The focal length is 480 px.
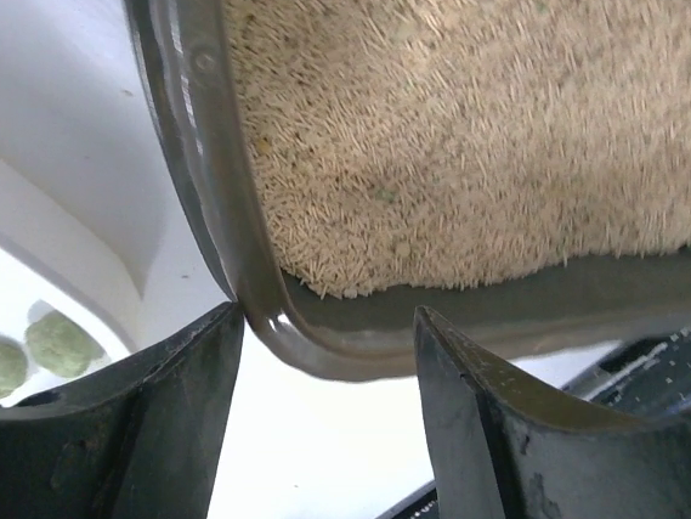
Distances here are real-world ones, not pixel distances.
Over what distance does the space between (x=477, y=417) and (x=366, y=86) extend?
165 mm

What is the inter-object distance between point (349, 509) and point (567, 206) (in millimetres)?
283

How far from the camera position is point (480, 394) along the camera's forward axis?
80 millimetres

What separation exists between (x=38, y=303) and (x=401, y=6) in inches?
9.42

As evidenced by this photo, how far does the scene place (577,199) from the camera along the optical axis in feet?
0.780

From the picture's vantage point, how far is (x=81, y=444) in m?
0.060

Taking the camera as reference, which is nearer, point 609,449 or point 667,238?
point 609,449

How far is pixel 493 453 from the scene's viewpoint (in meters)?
0.072

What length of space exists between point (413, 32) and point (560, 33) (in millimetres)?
66

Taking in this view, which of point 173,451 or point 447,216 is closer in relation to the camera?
point 173,451

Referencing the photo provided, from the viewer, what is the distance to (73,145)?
0.223 metres

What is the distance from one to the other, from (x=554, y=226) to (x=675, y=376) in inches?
7.37

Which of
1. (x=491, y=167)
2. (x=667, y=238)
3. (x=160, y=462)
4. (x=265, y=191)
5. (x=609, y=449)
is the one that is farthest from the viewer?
(x=667, y=238)

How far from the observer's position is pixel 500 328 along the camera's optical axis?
0.643ft

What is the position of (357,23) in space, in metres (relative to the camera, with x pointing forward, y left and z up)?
(0.195, -0.005, 0.097)

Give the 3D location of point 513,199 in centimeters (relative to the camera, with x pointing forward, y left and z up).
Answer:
(22.9, -8.1, 2.9)

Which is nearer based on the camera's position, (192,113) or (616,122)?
(192,113)

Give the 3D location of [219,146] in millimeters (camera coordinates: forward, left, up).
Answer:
(125, 33, 30)

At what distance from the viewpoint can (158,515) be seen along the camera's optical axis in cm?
8.4

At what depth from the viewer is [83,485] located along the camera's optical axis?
0.061m

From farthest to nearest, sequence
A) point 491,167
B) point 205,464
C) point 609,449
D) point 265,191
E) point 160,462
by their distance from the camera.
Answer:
point 491,167 > point 265,191 > point 205,464 > point 160,462 > point 609,449

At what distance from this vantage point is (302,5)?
188 mm

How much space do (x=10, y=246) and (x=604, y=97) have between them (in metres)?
0.256
